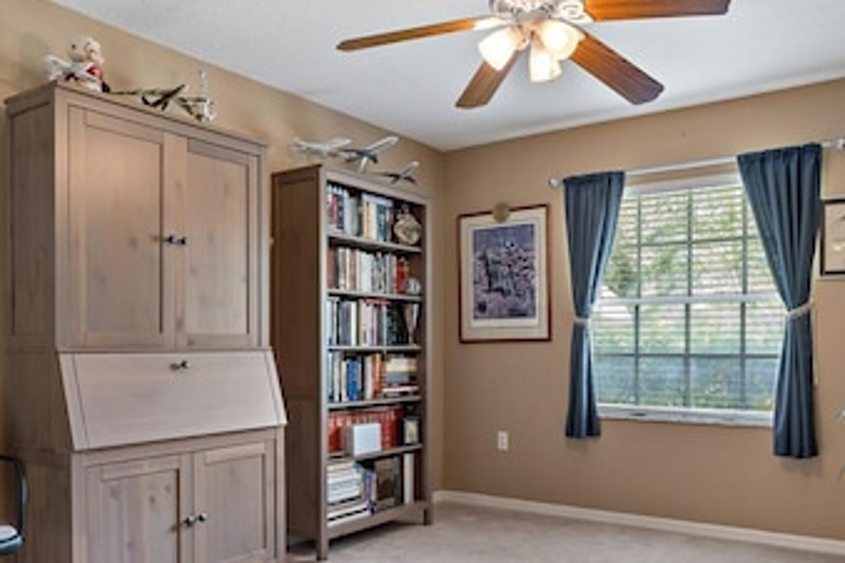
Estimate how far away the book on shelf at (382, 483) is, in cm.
435.9
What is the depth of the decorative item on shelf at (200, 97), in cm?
321.7
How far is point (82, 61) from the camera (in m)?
2.815
